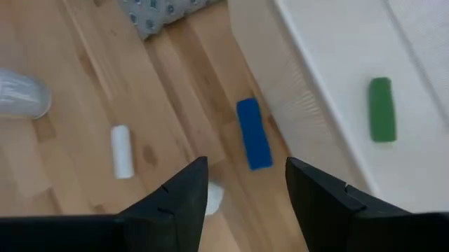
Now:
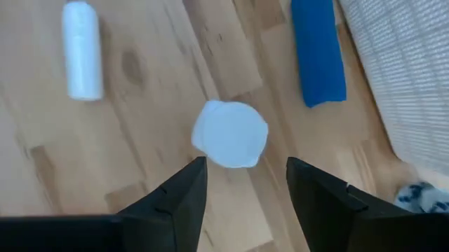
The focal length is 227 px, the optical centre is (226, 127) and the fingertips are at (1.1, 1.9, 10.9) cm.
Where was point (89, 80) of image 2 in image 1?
[126, 167]
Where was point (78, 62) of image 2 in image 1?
[120, 159]
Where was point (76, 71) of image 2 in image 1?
[119, 163]
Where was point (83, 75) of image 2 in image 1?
[123, 166]
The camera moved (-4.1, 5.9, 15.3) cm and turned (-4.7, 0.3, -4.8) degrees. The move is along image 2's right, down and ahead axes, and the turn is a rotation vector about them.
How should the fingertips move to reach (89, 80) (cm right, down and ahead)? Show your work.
Match in image 1: (126, 167)
Lens distortion: small
Corrected for the turn = (126, 167) rotated by (4.7, -0.3, 4.8) degrees = (123, 140)
Shift in y = 140 − 80 = 60 px
Pixels from centre = 140 − 127 = 13 px
Depth = (focal length × move down − pixels from centre × move ahead) / shift = (227 × 5.9 − 13 × 15.3) / 60 = (1339.3 − 198.9) / 60 = 1140.4 / 60 = 19.0 cm
Right of the camera = (x − centre x) × depth / focal length = (89 − 226) × 19.0 / 227 = -11.5 cm
Down from the camera = (y − centre y) × depth / focal length = (80 − 127) × 19.0 / 227 = -3.9 cm
Offset = (right, down, depth) − fingertips = (-11.5, -3.9, 19.0) − (1.1, 1.9, 10.9) = (-12.6, -5.8, 8.1) cm
Would closing now pinch that exact spot? no
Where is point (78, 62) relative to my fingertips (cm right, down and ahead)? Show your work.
Match in image 1: (120, 159)
Lens distortion: small
Corrected for the turn = (120, 159) rotated by (4.7, -0.3, 4.8) degrees = (118, 131)
Shift in y = 131 − 62 = 69 px
Pixels from centre = 131 − 127 = 4 px
Depth = (focal length × move down − pixels from centre × move ahead) / shift = (227 × 5.9 − 4 × 15.3) / 69 = (1339.3 − 61.2) / 69 = 1278.1 / 69 = 18.5 cm
Right of the camera ≈ -12.2 cm
Down from the camera ≈ -5.4 cm
Offset = (right, down, depth) − fingertips = (-12.2, -5.4, 18.5) − (1.1, 1.9, 10.9) = (-13.3, -7.3, 7.6) cm
Would closing now pinch that exact spot? no
